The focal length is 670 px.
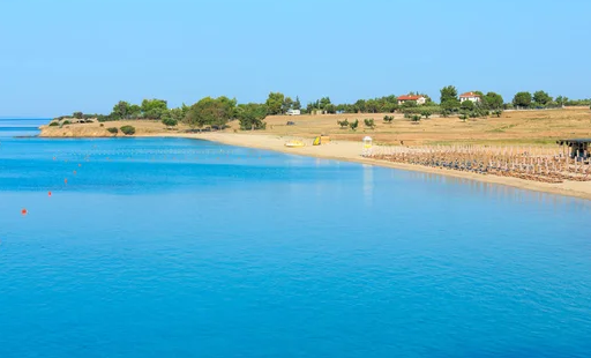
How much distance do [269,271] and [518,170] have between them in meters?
43.6

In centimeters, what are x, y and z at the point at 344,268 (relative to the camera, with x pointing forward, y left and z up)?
(3155, -231, -421)

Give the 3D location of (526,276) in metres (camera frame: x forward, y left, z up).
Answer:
(29.60, -10.26, -4.32)

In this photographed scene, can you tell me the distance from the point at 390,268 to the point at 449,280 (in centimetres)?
321

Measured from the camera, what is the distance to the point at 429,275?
30.1m

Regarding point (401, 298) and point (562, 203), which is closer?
point (401, 298)

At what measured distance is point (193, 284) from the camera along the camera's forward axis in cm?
2900

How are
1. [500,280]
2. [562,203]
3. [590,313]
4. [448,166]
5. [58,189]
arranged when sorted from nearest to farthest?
[590,313] < [500,280] < [562,203] < [58,189] < [448,166]

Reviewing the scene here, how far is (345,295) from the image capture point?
2714cm

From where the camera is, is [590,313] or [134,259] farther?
[134,259]

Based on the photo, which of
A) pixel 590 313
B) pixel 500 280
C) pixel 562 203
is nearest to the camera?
pixel 590 313

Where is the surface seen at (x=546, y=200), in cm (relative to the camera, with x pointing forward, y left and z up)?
(5271, -1984, -169)

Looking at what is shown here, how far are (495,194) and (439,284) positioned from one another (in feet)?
101

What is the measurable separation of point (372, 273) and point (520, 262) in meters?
7.54

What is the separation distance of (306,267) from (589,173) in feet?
132

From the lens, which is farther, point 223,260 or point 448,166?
point 448,166

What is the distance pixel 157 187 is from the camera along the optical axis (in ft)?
221

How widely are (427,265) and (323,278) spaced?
5.63m

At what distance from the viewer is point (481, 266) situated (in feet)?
104

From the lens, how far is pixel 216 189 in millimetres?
64961

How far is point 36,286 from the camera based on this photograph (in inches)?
1141

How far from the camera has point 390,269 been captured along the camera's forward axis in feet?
102

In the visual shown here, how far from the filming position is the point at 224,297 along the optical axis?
27035 millimetres
